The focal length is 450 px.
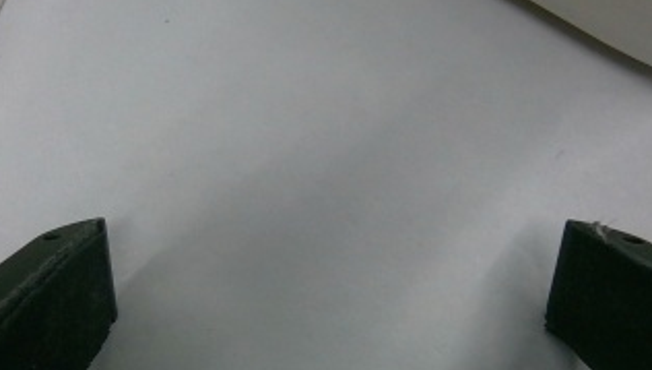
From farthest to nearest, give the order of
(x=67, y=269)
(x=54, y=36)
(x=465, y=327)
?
(x=54, y=36) → (x=465, y=327) → (x=67, y=269)

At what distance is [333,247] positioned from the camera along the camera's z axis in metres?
0.10

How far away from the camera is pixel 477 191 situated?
0.11 metres

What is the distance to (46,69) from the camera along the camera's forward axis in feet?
0.40

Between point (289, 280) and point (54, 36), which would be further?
point (54, 36)

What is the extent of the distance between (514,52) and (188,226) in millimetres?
104

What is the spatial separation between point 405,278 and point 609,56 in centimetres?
9.3

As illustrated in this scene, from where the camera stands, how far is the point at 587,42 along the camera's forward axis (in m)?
0.14

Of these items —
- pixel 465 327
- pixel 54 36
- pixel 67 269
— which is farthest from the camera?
pixel 54 36

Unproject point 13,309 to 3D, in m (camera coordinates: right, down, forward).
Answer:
(-0.040, 0.016, 0.054)

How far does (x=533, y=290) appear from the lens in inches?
4.10

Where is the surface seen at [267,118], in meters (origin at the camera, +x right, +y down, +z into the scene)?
(-0.016, -0.018, 0.120)

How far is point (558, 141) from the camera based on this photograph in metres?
0.12

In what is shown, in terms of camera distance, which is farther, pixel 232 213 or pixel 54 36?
pixel 54 36

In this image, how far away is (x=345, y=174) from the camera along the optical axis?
114mm

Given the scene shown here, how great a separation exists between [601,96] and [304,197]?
0.09 m

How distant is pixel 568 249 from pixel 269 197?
64mm

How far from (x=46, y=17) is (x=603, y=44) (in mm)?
166

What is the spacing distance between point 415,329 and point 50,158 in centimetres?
9.9

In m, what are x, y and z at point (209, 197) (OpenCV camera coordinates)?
(-0.029, 0.003, 0.108)

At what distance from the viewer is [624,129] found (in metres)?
0.13

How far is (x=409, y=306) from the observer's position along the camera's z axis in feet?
0.33

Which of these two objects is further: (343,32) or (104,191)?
(343,32)
